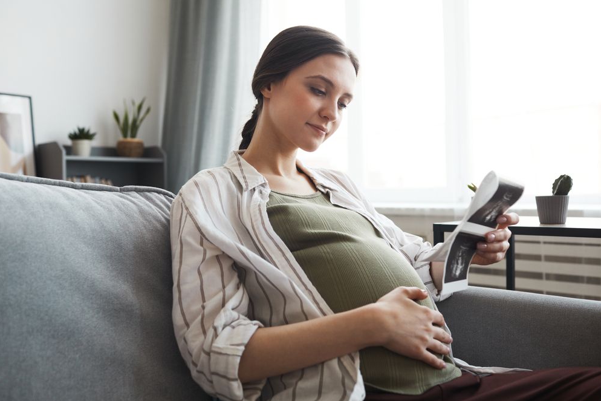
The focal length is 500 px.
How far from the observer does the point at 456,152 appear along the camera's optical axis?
8.53 ft

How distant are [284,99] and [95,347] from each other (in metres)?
0.65

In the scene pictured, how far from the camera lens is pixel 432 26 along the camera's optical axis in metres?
2.71

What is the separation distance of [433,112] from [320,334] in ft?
7.25

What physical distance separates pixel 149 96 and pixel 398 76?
5.99 ft

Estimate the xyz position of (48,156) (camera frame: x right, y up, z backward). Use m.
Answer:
(-1.49, 0.26, -2.94)

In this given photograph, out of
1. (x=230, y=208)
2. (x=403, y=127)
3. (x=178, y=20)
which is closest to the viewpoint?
(x=230, y=208)

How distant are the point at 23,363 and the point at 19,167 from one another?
2.65 m

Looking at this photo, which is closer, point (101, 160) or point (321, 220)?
point (321, 220)

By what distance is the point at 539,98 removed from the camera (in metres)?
2.36

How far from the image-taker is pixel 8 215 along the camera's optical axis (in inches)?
26.3

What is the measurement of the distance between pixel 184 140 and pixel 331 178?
2258 mm

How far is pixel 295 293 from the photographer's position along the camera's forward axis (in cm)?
82

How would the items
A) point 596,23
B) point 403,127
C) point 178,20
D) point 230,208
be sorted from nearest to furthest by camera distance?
point 230,208
point 596,23
point 403,127
point 178,20

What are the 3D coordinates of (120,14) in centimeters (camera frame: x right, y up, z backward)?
(-124, 128, -342)

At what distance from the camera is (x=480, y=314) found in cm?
104

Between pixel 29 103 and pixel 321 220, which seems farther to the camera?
pixel 29 103

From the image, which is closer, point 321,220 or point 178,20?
point 321,220

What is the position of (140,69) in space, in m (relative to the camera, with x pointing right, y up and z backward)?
(-1.14, 0.93, -3.55)

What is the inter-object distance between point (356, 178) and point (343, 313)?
2.29m

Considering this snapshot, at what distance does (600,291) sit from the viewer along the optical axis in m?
2.08

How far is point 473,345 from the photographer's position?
3.40ft

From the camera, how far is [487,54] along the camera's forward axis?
2514 mm
